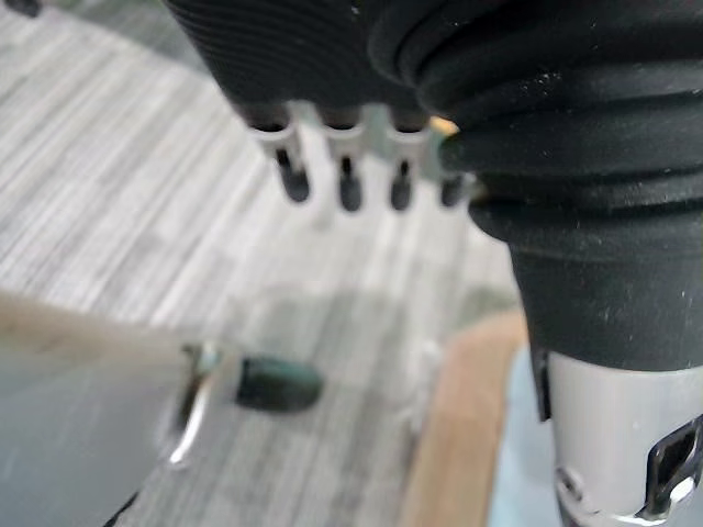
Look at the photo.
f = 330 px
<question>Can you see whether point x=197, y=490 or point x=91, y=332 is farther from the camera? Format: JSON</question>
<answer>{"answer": "point x=197, y=490"}</answer>
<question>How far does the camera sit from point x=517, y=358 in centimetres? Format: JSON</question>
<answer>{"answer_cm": 34.7}</answer>
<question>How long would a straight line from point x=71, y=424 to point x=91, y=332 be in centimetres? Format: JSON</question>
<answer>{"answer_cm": 3.1}</answer>
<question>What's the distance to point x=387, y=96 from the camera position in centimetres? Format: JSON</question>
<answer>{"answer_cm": 8.4}</answer>
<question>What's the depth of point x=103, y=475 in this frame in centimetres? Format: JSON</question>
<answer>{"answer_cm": 12.1}</answer>
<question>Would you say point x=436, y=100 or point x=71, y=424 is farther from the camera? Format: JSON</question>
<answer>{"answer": "point x=71, y=424"}</answer>
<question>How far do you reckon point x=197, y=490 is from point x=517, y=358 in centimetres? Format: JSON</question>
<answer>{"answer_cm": 38.4}</answer>
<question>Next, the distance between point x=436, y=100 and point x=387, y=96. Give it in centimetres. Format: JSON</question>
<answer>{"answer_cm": 2.4}</answer>
